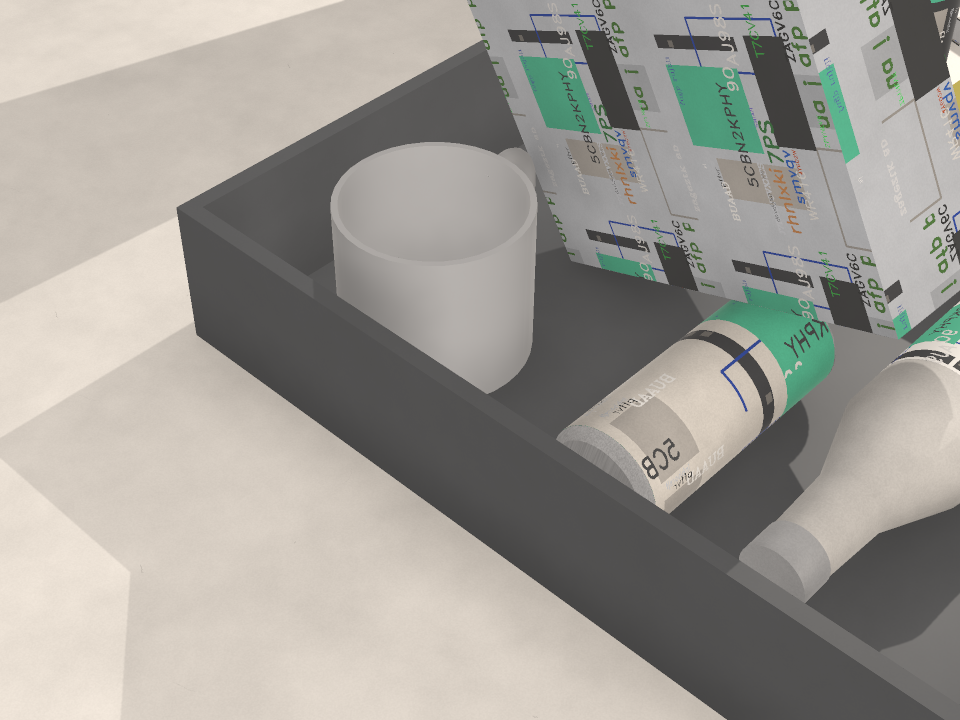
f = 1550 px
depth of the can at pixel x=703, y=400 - 63 cm
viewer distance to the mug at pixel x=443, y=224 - 73 cm
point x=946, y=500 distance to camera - 62 cm
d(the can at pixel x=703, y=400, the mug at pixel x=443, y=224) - 17 cm
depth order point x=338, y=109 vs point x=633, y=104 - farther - Point x=338, y=109
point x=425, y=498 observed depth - 65 cm
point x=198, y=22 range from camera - 94 cm
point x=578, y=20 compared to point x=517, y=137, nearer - Point x=578, y=20
